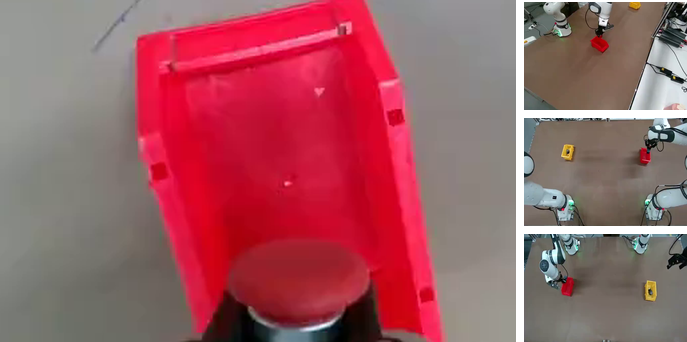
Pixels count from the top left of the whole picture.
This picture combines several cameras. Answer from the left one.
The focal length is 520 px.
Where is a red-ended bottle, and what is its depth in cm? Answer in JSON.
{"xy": [300, 283], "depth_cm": 13.1}
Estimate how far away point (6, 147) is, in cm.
27.0
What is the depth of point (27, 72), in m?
0.263
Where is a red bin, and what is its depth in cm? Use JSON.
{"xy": [283, 147], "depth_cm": 27.4}
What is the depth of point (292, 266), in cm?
13.9
